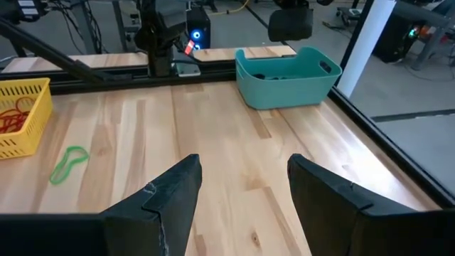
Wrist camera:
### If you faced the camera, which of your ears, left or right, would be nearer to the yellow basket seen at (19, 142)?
right

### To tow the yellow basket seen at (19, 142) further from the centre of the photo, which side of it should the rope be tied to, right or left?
left

